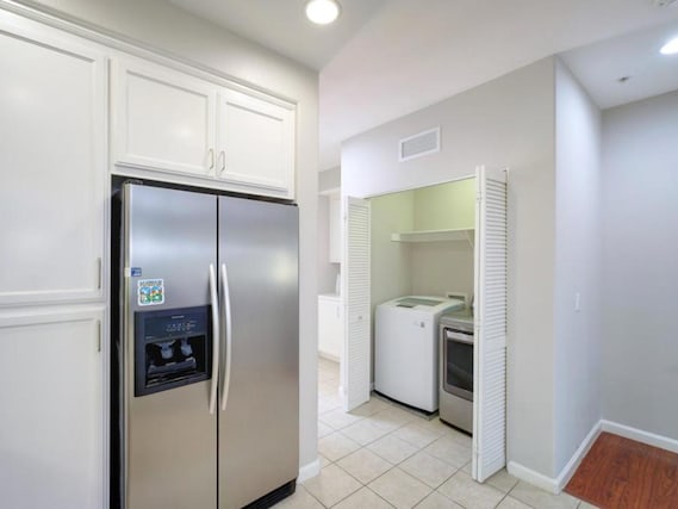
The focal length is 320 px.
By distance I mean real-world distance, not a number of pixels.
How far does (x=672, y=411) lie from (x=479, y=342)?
1.83 meters

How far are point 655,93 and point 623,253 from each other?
1269mm

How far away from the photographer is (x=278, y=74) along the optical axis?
196 cm

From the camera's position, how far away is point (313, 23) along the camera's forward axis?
1.71 meters

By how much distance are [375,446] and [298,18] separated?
2923 millimetres

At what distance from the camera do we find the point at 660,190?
2.68m

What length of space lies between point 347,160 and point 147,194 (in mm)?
2578

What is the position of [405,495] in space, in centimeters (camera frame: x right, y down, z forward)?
(41, 150, 203)

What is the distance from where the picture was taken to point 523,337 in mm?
2247

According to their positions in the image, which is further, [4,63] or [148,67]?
[148,67]

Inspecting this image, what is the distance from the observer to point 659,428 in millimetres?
2679

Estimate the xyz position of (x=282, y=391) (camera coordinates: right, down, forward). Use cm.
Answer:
(-33, 80, 187)

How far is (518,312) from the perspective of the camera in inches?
89.4

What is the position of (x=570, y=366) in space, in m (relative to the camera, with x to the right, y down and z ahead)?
(1.60, 0.78, 2.33)

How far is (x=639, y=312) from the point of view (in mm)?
2778

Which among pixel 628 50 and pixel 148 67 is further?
pixel 628 50

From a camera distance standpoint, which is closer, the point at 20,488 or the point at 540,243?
the point at 20,488

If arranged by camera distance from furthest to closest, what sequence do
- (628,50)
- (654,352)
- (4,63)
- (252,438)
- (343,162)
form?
(343,162) > (654,352) > (628,50) > (252,438) > (4,63)

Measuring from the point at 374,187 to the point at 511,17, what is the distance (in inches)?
67.8

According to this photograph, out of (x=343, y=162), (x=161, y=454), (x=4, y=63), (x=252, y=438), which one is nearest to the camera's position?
(x=4, y=63)

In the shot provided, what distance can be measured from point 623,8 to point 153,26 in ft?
7.73

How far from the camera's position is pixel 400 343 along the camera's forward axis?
128 inches

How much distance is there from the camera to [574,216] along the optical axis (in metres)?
2.38
